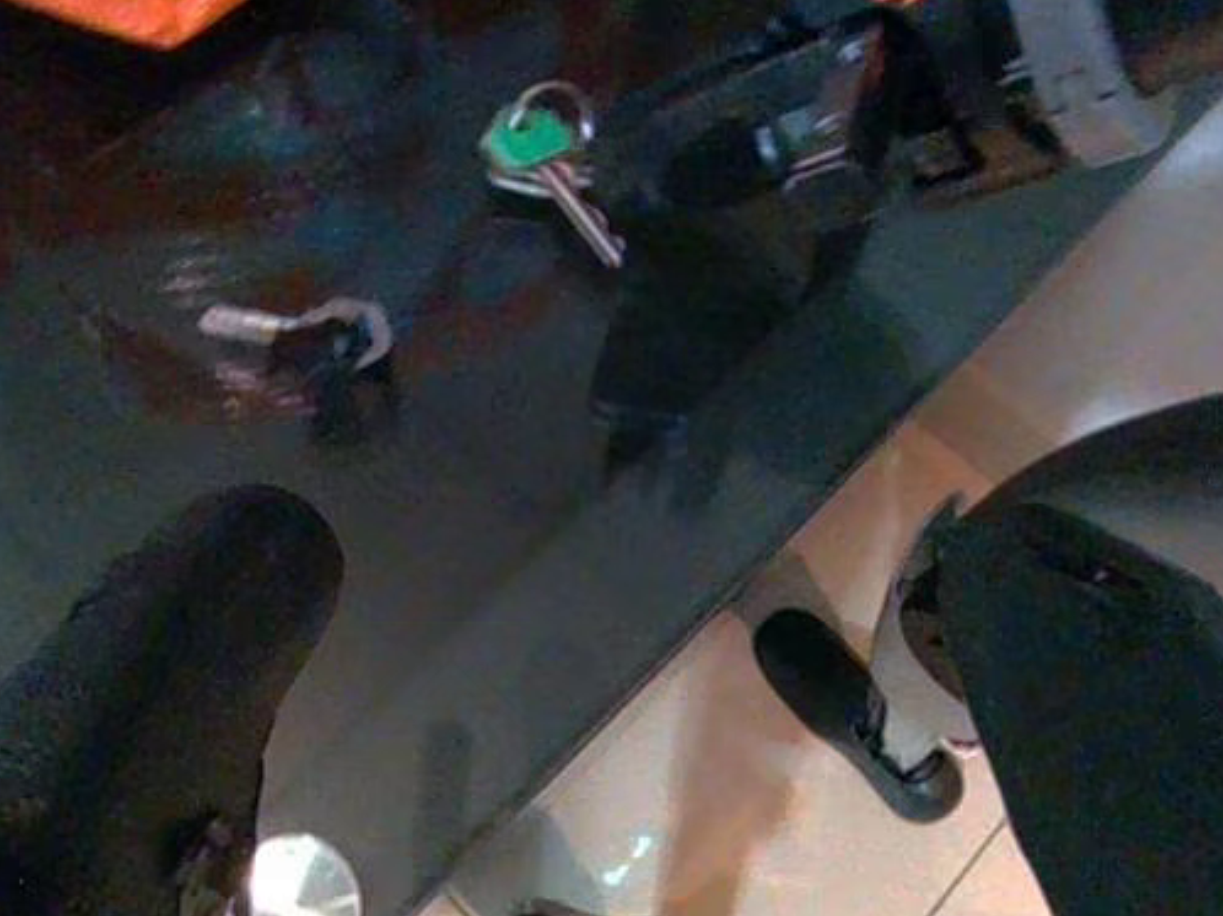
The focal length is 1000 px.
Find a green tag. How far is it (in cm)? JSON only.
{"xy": [534, 143], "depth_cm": 25.4}
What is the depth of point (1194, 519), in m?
0.31
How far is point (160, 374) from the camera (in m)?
0.25
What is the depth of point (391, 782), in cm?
22.0
